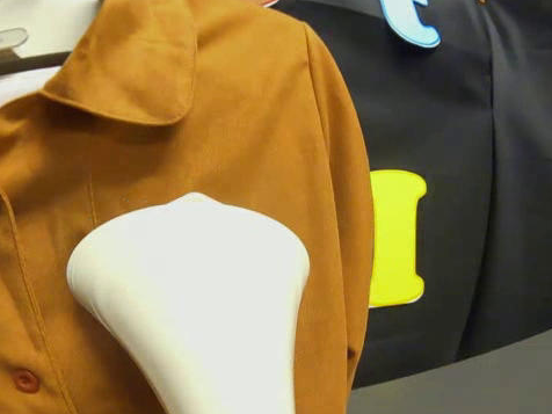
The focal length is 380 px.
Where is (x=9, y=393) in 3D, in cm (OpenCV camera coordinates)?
(-13.4, 10.0, 13.3)

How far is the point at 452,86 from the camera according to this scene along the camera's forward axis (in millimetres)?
837

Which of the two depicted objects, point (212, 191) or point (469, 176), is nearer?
point (212, 191)

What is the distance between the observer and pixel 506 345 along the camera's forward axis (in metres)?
0.85

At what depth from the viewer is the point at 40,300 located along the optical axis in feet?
0.47

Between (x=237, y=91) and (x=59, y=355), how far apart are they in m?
0.18

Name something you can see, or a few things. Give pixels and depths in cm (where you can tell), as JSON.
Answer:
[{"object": "white garment steamer", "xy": [205, 313]}, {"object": "white hanger form", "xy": [19, 23]}, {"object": "button placket", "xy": [26, 380], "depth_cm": 13.6}]

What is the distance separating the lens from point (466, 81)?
0.86m

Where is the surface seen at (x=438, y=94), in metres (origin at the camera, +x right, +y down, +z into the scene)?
(0.385, -0.325, 0.819)

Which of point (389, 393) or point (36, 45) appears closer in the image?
point (36, 45)

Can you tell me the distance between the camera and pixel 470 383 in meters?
0.33

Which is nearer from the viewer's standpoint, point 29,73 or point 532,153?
point 29,73

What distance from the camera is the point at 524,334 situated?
2.687 ft

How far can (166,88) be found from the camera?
0.17m

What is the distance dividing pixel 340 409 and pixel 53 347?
160 mm

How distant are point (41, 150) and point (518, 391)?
0.47 m

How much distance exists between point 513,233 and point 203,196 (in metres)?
0.97

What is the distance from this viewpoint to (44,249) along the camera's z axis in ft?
0.49
